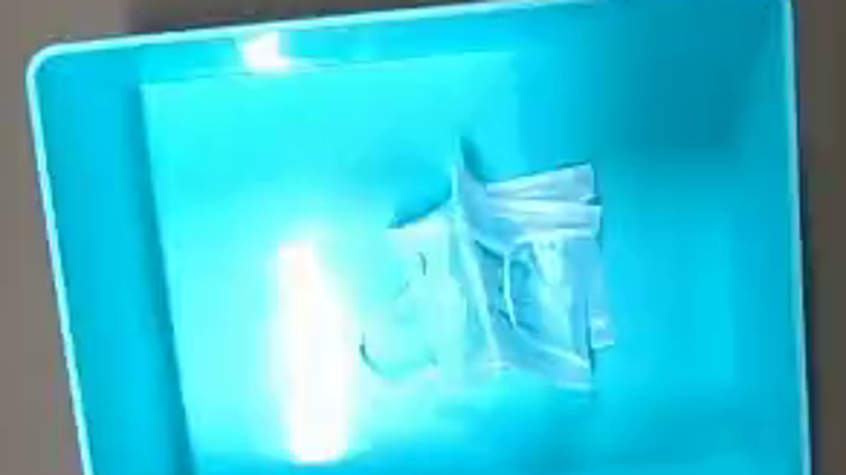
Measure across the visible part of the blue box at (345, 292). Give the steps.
Physical size ≈ 32.9 cm
Endpoints: (62, 316), (801, 255)
Apparent size = √((801 - 62)² + (316 - 255)²) = 742 px
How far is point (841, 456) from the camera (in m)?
0.60
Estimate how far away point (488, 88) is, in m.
0.57
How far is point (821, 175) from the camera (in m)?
0.57
